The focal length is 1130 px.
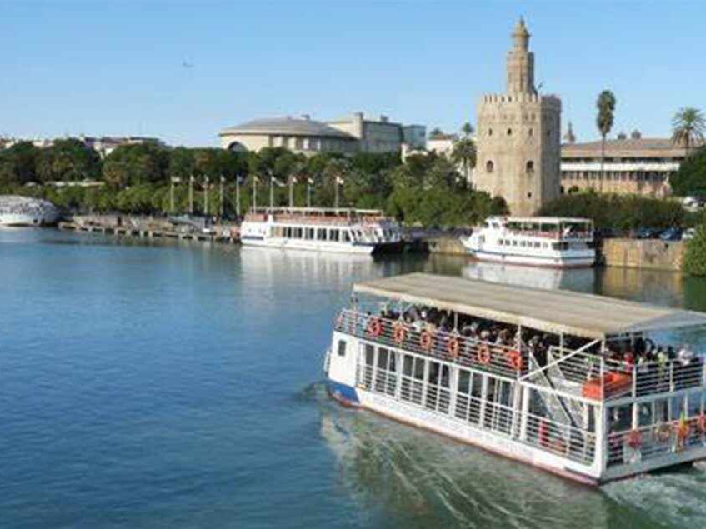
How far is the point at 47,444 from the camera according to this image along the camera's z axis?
35.6m

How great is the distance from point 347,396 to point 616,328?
38.7ft

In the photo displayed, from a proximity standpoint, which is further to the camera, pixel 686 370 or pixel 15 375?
pixel 15 375

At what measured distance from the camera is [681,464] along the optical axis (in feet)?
105

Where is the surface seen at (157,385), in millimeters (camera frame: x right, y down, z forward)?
(-7675, 4757, 44468)

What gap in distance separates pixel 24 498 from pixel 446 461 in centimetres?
1198

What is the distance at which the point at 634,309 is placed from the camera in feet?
111

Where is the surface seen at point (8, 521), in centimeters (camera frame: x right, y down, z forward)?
(-881, 657, 2898)

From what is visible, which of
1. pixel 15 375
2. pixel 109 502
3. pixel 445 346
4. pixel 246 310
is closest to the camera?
pixel 109 502

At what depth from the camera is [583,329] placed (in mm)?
31460

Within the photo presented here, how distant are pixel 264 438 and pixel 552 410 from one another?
9557mm

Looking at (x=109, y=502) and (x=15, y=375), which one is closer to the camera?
(x=109, y=502)

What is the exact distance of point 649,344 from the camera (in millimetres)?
34430

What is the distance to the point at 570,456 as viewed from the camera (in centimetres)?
3115

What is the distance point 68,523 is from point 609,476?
14340 millimetres

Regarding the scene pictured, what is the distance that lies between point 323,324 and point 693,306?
1023 inches

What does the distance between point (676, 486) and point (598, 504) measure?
233 centimetres

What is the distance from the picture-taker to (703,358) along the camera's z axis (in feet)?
107

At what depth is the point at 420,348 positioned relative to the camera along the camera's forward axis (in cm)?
3663

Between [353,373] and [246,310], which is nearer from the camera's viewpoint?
[353,373]

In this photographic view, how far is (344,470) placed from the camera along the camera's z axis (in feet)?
109

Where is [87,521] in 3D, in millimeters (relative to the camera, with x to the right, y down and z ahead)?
(-6797, 6564, 28910)

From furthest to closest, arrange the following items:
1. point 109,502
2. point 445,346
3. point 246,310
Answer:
1. point 246,310
2. point 445,346
3. point 109,502
